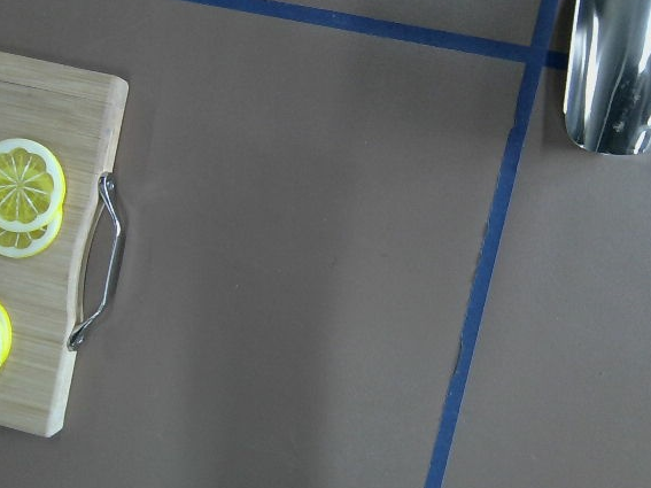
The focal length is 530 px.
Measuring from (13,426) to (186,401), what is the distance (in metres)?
0.12

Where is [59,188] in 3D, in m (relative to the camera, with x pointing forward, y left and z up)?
(0.327, 0.166, 0.034)

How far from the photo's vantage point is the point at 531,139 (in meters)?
0.33

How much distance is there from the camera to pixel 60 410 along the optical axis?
353mm

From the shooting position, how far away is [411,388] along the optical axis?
1.133 ft

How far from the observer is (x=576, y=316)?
1.103ft

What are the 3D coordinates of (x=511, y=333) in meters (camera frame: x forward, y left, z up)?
(0.339, -0.117, -0.056)

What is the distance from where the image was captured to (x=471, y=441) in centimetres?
34.5

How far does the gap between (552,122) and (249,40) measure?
196 mm

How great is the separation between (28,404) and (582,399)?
35.8cm

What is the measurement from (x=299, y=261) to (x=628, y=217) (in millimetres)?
206

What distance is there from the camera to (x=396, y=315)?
34.3 cm

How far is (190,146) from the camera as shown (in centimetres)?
34.4

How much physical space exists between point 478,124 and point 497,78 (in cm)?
3.0

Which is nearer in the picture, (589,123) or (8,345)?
(589,123)

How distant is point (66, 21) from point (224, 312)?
21.9 cm

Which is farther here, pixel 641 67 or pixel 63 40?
pixel 63 40

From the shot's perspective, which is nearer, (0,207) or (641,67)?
(641,67)

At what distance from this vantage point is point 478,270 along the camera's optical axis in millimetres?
338

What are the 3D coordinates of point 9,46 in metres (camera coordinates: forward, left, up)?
(0.347, 0.211, 0.132)

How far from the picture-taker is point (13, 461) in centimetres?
36.5
